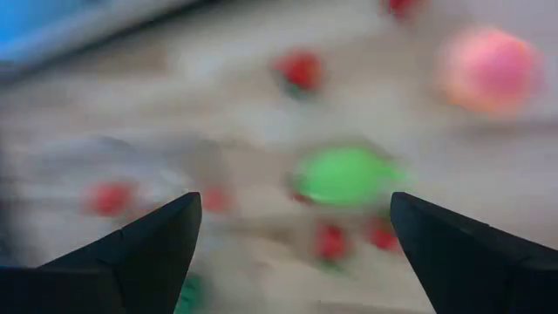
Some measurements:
Relative to the camera, the spot at pixel [466, 42] sits at a depth of 20.9 cm.
Relative to the camera, the peach @ [488, 71] sits at a depth of 17.6 cm.
Relative to the camera, the spot at pixel [473, 296] sits at a depth of 7.0 cm.
Relative to the camera, the spot at pixel [219, 92] sits at a depth of 29.2 cm.
Relative to the camera, the spot at pixel [209, 131] sits at a depth of 30.7 cm.
Relative to the camera, the spot at pixel [319, 281] sits at a depth of 30.1 cm.
Ranking the spot at pixel [472, 280] and the spot at pixel [67, 299] by depth, the farther comes out as the spot at pixel [472, 280].
The straight-line distance between the spot at pixel [219, 92] and the peach @ [488, 71] is 22.5 cm.
